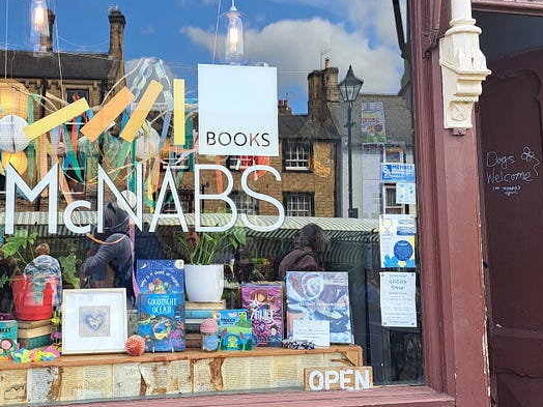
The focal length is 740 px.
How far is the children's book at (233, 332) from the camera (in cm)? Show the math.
Endpoints: (233, 309), (233, 350)
Actual size ≈ 21.3 cm
Size in the image = 350 - 309 = 41 px
Distance = focal length × actual size / size in the image = 740 × 21.3 / 41 = 384.4 cm
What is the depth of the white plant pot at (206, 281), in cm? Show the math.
Endpoints: (184, 283), (224, 283)
Actual size ≈ 20.6 cm
Size in the image = 224 - 184 = 40 px
Distance = focal length × actual size / size in the image = 740 × 20.6 / 40 = 381.1 cm
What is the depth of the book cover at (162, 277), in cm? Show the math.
Endpoints: (135, 276), (184, 276)
Actual size ≈ 25.2 cm
Size in the image = 184 - 135 = 49 px
Distance = focal length × actual size / size in the image = 740 × 25.2 / 49 = 380.6 cm
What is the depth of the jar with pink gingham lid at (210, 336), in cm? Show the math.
Endpoints: (208, 318), (210, 351)
Actual size ≈ 16.7 cm
Size in the image = √((210 - 208)² + (351 - 318)²) = 33 px
Distance = focal length × actual size / size in the image = 740 × 16.7 / 33 = 374.5 cm
